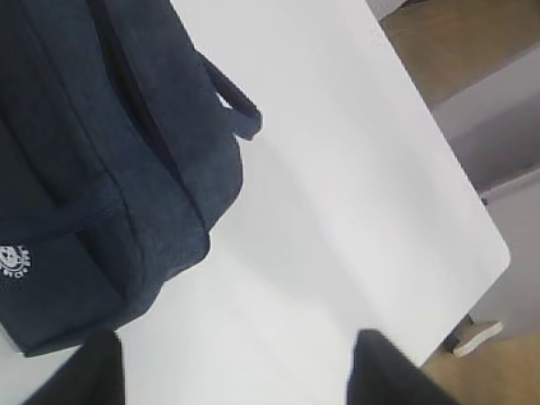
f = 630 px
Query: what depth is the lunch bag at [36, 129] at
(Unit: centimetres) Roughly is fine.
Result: That's 31 centimetres.
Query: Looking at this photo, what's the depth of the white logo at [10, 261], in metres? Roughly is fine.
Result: 0.36 metres or so.
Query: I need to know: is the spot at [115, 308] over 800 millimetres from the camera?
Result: Nope
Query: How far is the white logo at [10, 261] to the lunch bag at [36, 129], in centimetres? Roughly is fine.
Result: Roughly 9 centimetres in a straight line.
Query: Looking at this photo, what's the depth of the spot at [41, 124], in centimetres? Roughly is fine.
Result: Close to 31 centimetres.
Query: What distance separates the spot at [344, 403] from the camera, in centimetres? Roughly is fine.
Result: That's 59 centimetres.
